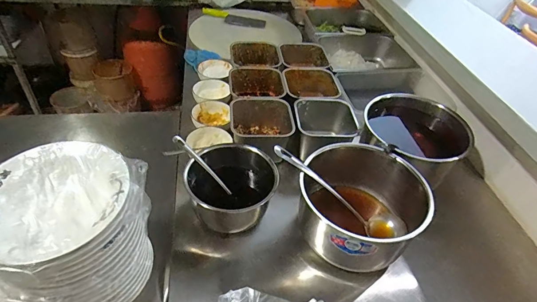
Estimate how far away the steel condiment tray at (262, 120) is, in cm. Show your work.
Edge pixels: (230, 117), (292, 117)
Real size ≈ 16.3 cm
Size in the image = 292 − 230 = 62 px
Focal length ≈ 330 px
Distance from the camera = focal length × real size ÷ size in the image = 330 × 16.3 ÷ 62 = 86.8 cm
